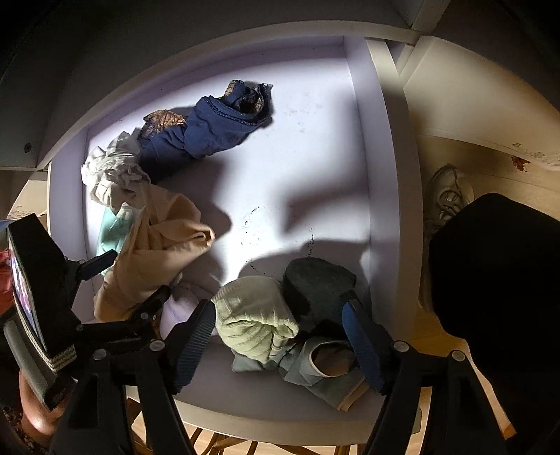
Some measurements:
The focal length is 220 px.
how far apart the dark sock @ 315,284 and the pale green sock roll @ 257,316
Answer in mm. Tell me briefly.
Somewhere around 55 millimetres.
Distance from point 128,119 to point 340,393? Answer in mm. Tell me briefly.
Somewhere around 385 millimetres.
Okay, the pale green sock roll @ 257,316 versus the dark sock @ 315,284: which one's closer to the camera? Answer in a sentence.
I'd say the pale green sock roll.
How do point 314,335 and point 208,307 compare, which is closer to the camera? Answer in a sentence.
It's point 208,307.
